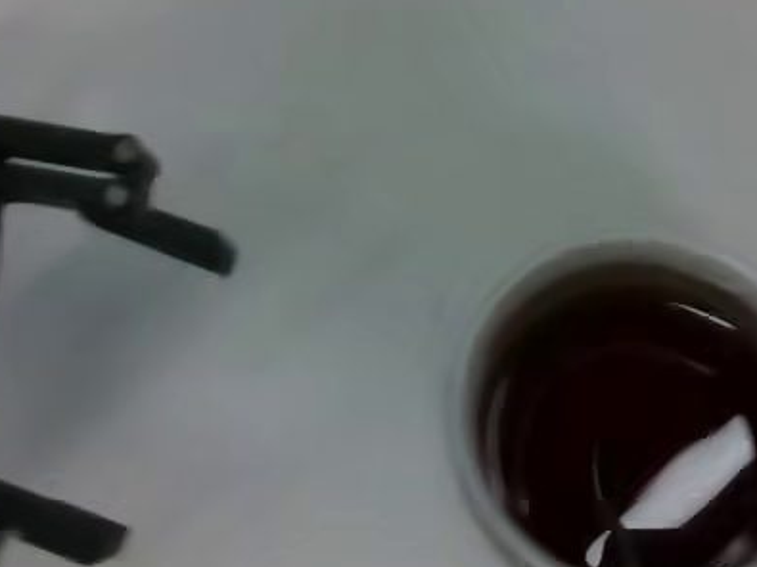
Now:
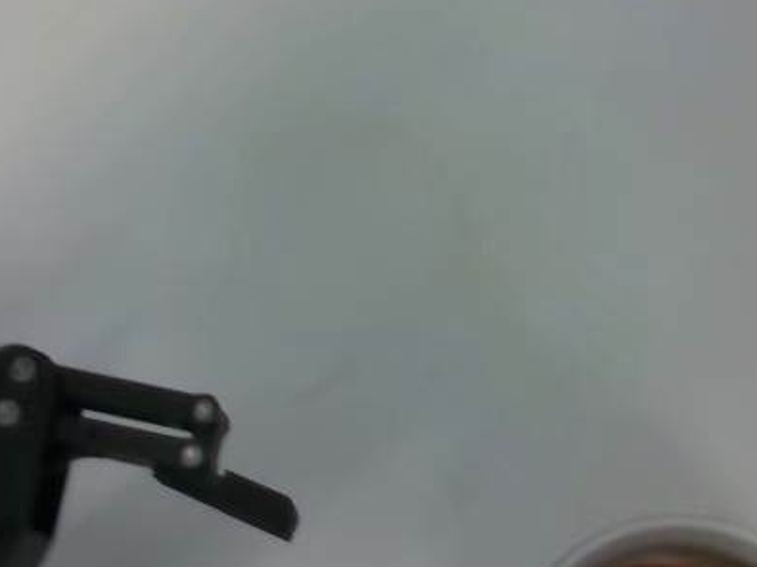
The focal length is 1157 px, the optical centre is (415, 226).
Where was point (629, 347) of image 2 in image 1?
[596, 81]
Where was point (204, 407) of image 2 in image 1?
[124, 146]
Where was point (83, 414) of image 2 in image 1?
[6, 161]
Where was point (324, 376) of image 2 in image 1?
[285, 127]
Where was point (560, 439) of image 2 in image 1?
[526, 178]
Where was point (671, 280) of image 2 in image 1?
[641, 8]
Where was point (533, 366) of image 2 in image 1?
[498, 106]
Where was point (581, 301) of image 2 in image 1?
[547, 36]
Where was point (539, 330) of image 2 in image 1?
[503, 69]
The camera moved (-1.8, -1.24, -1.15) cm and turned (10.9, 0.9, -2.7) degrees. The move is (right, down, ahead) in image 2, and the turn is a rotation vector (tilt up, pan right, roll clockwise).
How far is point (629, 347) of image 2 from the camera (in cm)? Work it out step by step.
Match in image 1: (596, 81)
Lens distortion: small
Without the rotation = (596, 81) rotated by (-10.9, -0.9, 2.7) degrees = (578, 310)
Disparity in x = 578 - 629 = -51 px
Pixels from centre = 578 - 415 = 163 px
Depth = (focal length * move right - pixels from centre * move ahead) / disparity = (1157 * (-1.8) - 163 * (-1.15)) / (-51) = (-2082.6 - (-187.45)) / (-51) = -1895.15 / (-51) = 37.2 cm
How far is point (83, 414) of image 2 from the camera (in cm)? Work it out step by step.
Match in image 1: (6, 161)
Lens distortion: small
Without the rotation = (6, 161) rotated by (-10.9, -0.9, 2.7) degrees = (-19, 362)
Disparity in x = -19 - 83 = -102 px
Pixels from centre = -19 - 415 = -434 px
Depth = (focal length * move right - pixels from centre * move ahead) / disparity = (1157 * (-1.8) - (-434) * (-1.15)) / (-102) = (-2082.6 - 499.1) / (-102) = -2581.7 / (-102) = 25.3 cm
